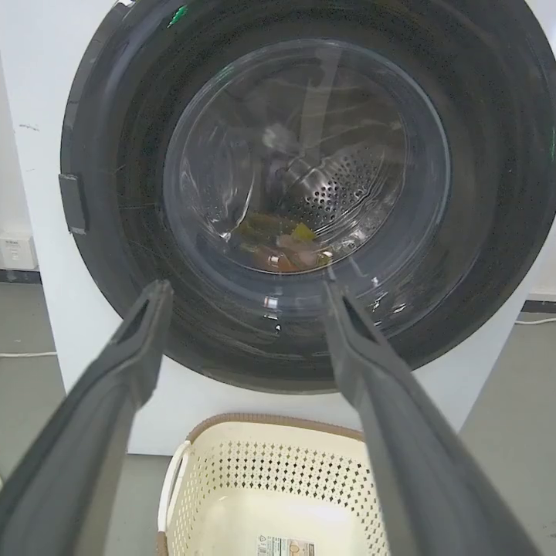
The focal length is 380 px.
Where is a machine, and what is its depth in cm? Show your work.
Location: (274, 145)
Endpoints: (33, 227), (554, 227)
Span in pixels = 554 - 33 = 521 px
Real span ≈ 55.0 cm
Distance from the camera = focal length * real span / span in pixels = 380 * 55.0 / 521 = 40.1 cm
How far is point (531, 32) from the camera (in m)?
0.294
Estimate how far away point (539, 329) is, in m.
1.053
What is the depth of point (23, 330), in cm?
92.7
